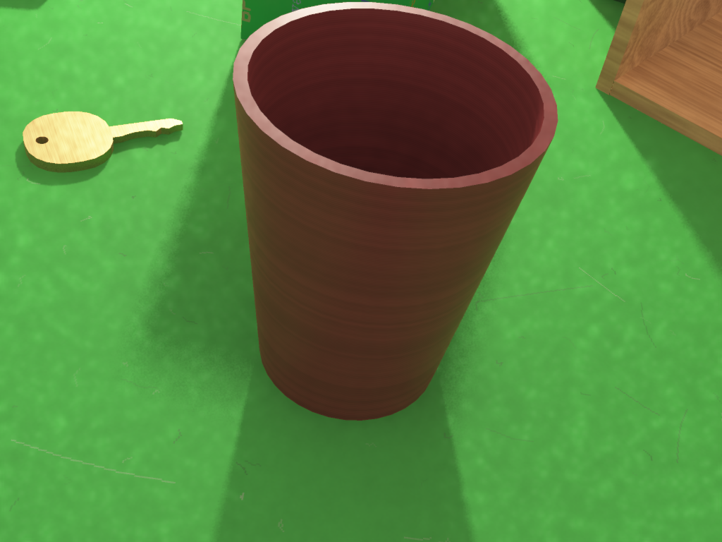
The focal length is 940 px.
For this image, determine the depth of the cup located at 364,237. approx. 18.9 cm
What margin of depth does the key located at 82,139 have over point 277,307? approx. 8.5 cm
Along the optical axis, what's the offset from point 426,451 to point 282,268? approx. -3.1 cm
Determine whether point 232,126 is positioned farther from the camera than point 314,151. yes
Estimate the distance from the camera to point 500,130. approx. 22.4 cm
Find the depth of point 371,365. approx. 22.5 cm
